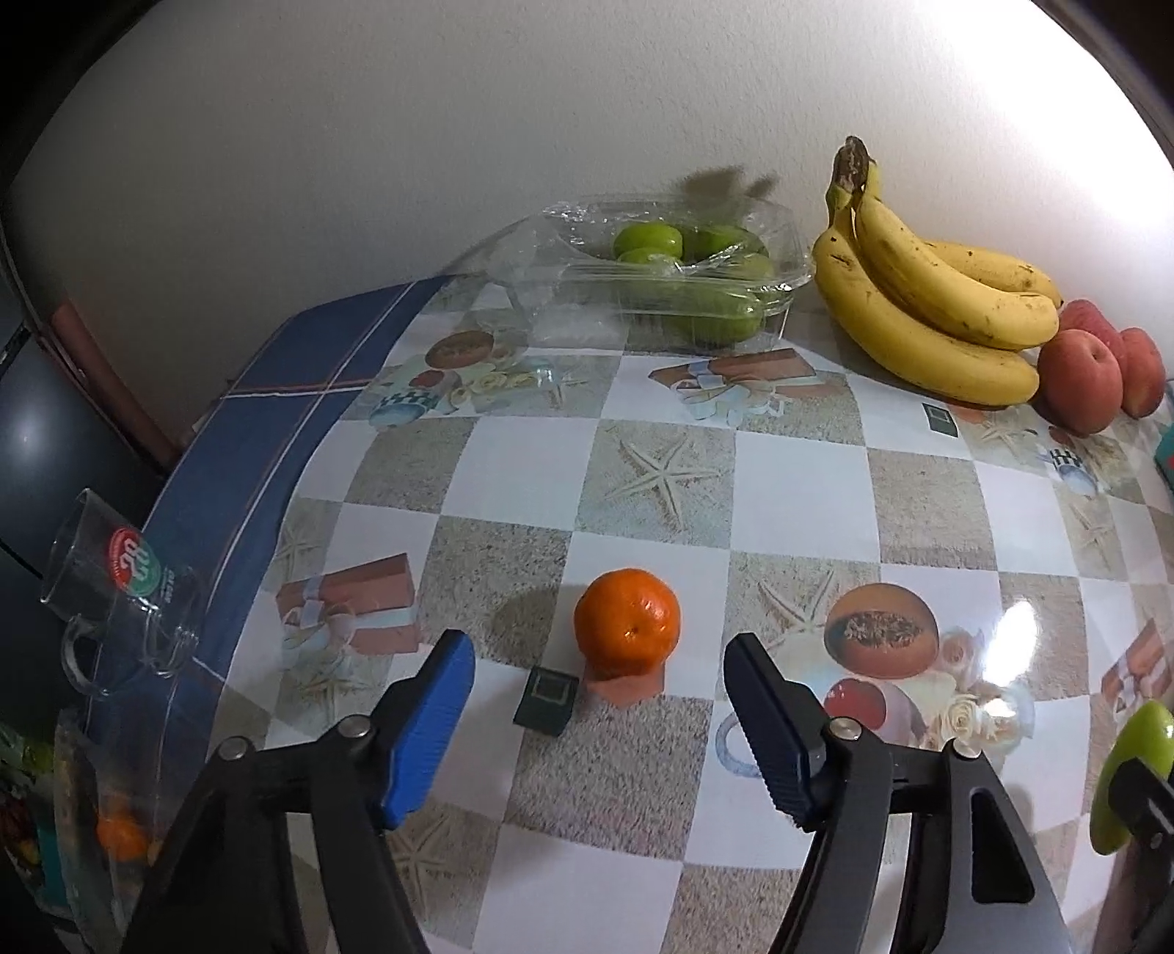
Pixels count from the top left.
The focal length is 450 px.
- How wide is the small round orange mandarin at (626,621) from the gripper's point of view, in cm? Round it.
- 4 centimetres.
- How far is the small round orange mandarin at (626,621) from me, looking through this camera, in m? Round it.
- 0.14 metres.
